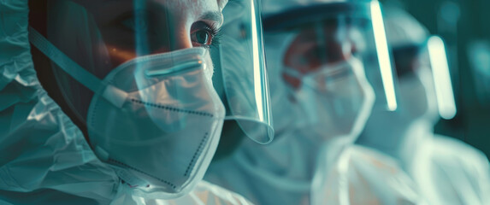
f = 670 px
<question>At what distance from the camera does the mask ear loop at (76,69) appear (inches)? Round it.</question>
<answer>about 22 inches</answer>
